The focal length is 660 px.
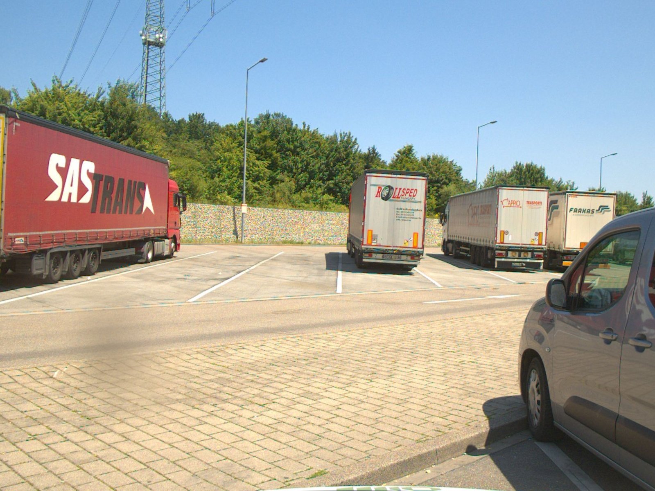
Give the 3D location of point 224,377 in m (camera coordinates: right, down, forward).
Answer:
(-1.02, 1.25, 6.62)

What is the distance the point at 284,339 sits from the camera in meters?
8.83

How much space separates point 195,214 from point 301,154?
47.7ft

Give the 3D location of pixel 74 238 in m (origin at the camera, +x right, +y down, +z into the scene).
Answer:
(-7.09, -0.19, 18.81)

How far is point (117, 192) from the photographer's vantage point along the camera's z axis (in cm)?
2221

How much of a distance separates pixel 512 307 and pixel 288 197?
136 ft

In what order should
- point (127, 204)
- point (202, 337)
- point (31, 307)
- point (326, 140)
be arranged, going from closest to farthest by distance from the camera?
1. point (202, 337)
2. point (31, 307)
3. point (127, 204)
4. point (326, 140)

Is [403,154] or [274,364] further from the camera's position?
[403,154]

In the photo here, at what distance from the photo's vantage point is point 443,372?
7.10 m

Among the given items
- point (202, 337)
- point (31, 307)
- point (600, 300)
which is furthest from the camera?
point (31, 307)

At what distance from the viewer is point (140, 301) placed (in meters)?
15.4

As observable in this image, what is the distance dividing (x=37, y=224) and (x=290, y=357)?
36.4 ft

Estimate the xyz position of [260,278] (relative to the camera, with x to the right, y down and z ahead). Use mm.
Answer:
(-2218, 1036, 22270)

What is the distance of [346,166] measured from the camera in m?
60.9

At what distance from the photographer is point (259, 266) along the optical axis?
27.8 m

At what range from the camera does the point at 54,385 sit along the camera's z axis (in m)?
6.20

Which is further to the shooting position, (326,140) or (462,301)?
(326,140)

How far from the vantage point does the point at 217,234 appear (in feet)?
155

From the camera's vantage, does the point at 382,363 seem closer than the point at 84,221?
Yes

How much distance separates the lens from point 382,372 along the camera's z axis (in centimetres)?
699

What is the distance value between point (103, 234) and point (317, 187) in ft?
129

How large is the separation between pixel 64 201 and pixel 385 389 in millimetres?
14259

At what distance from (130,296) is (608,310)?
1352cm
